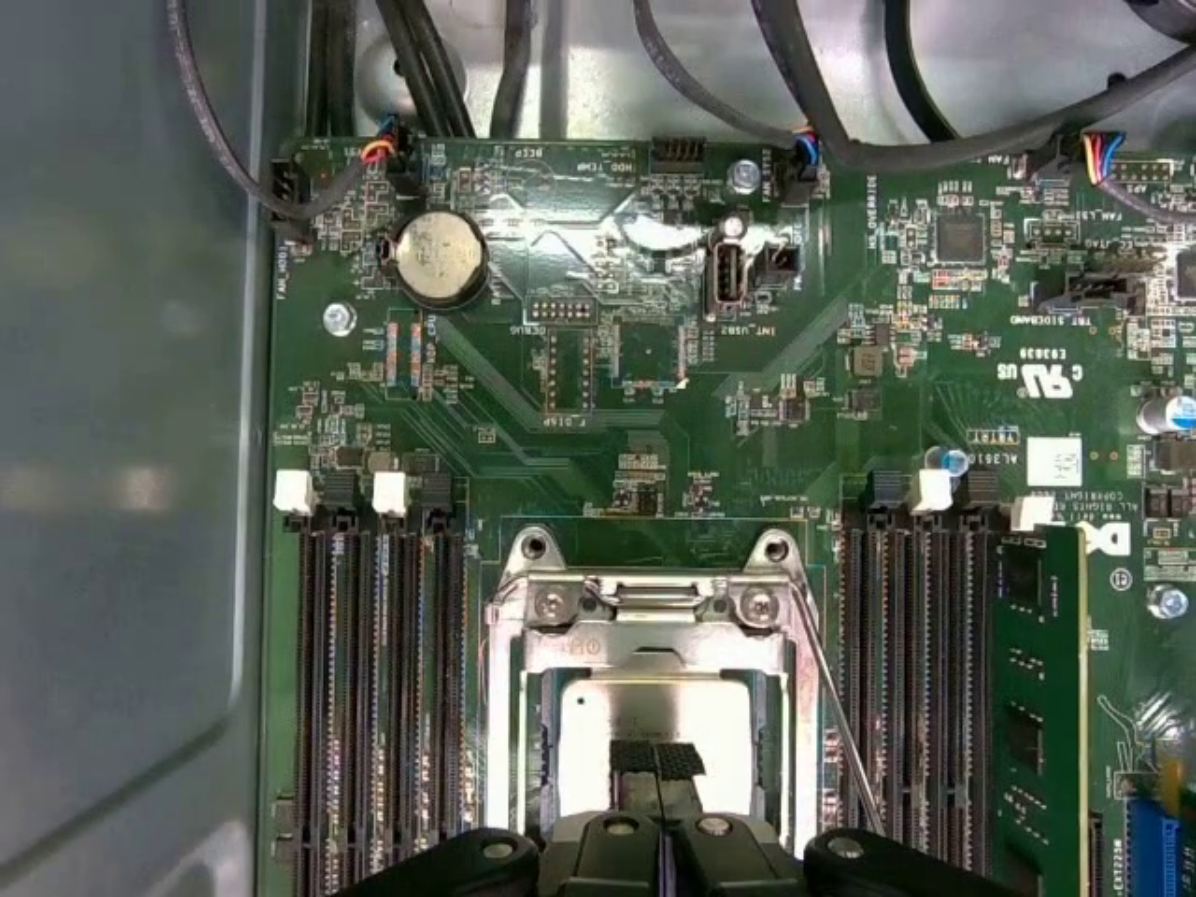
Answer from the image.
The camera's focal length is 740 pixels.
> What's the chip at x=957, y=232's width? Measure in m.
0.011 m
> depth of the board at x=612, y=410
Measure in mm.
173 mm
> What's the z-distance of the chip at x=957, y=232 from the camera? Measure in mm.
175 mm
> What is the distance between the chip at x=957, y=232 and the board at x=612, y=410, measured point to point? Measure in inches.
3.7 in
